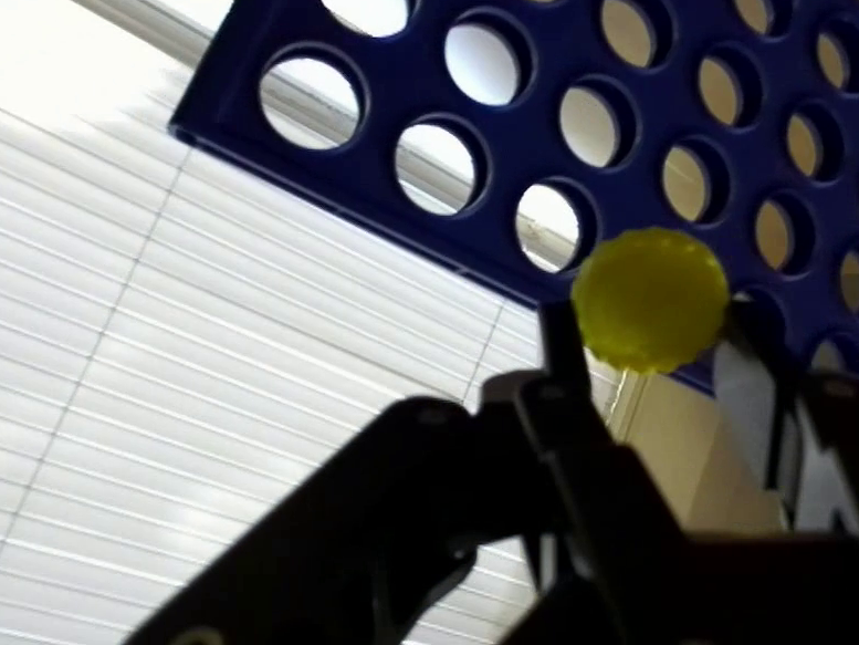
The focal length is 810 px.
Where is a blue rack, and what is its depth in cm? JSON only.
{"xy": [664, 108], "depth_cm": 23.7}
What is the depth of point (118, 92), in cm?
66.7
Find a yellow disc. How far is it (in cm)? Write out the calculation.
Pixel: (650, 300)
Opposite edges: (577, 321), (725, 281)
Apparent size = sqrt((725 - 577)^2 + (321 - 281)^2) = 153 px
Actual size: about 3.0 cm
Distance = focal length * actual size / apparent size = 810 * 3.0 / 153 = 15.9 cm
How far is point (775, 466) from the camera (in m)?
0.14
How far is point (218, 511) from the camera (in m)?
0.70
